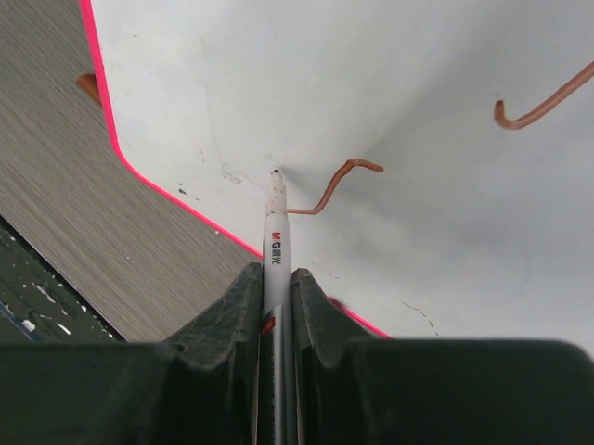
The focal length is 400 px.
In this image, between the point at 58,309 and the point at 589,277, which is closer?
the point at 589,277

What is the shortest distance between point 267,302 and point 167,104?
116 mm

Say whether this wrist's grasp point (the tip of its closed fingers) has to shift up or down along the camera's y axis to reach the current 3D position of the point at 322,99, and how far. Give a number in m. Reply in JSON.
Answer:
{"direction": "up", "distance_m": 0.063}

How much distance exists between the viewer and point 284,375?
0.333 ft

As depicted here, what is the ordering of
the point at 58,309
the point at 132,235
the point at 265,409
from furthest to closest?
the point at 58,309 > the point at 132,235 > the point at 265,409

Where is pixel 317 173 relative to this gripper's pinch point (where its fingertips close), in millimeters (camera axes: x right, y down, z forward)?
(16, -41, 25)

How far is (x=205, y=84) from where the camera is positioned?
16.5 centimetres

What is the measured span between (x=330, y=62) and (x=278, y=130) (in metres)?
0.044

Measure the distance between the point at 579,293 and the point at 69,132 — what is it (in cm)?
32.3

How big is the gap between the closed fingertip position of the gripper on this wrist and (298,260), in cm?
9.7

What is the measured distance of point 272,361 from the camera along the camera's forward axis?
104 millimetres

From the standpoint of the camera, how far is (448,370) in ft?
0.108

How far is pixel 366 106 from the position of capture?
0.134 meters

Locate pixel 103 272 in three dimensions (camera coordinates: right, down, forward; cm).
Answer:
(-15.6, 4.0, 31.7)

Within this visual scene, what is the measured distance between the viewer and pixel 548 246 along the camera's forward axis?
0.140 m

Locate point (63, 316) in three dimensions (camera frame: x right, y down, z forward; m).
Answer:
(-0.198, 0.080, 0.331)

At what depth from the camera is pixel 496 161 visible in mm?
124

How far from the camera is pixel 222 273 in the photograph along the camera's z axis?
0.994ft

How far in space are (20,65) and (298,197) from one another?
24.5 centimetres

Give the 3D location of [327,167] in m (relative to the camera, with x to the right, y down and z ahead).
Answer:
(0.012, -0.023, 0.168)

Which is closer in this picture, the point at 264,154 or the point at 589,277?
the point at 589,277

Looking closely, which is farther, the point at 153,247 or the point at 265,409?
the point at 153,247

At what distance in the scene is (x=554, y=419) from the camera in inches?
1.21

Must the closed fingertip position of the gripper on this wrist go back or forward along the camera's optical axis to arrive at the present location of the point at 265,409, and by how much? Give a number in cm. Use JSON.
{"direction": "back", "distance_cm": 5.5}

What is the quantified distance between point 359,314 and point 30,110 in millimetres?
282

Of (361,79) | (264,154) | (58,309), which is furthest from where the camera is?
(58,309)

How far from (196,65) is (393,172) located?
88mm
